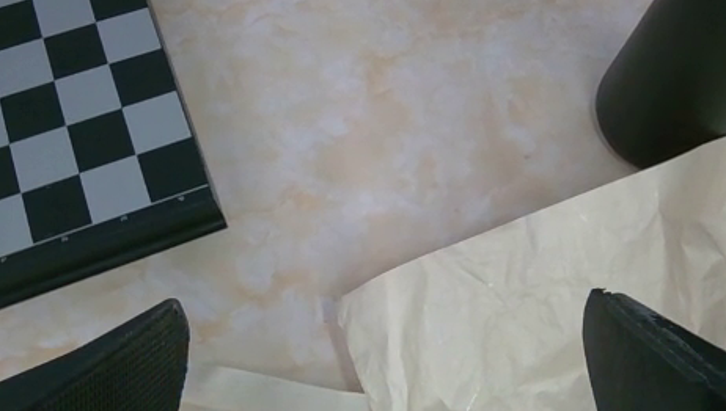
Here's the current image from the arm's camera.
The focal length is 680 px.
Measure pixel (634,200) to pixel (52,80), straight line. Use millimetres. 371mm
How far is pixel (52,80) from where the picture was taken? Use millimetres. 448mm
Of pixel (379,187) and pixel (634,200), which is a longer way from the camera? pixel (379,187)
